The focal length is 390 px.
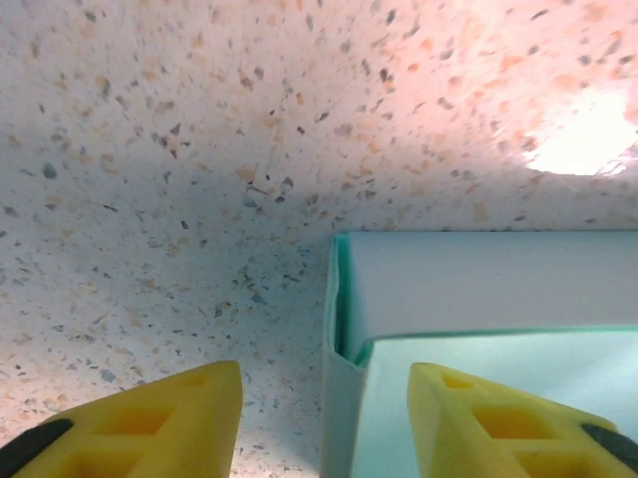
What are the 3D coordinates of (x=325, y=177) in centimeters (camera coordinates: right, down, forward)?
(0.1, -1.4, 8.9)

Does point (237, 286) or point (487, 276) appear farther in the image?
point (237, 286)

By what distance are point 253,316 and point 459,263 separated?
2.19 inches

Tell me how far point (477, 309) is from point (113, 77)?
0.275ft

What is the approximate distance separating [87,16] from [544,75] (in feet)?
0.301

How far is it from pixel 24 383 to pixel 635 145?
175mm

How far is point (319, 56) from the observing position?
0.077m

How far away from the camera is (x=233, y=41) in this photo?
7.6 centimetres

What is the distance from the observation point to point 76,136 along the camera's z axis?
0.084 metres

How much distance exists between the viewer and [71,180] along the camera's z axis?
8.8cm

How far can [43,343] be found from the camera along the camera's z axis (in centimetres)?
10.9

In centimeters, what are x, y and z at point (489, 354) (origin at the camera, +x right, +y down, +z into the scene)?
(4.7, 3.2, 10.7)

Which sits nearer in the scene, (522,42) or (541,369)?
(522,42)

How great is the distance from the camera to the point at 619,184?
0.090m

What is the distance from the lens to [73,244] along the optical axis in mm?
95

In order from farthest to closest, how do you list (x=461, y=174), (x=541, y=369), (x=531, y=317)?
(x=541, y=369) > (x=461, y=174) > (x=531, y=317)

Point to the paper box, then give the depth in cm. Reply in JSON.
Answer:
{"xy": [478, 289], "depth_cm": 7.3}

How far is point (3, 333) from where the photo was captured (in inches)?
4.22
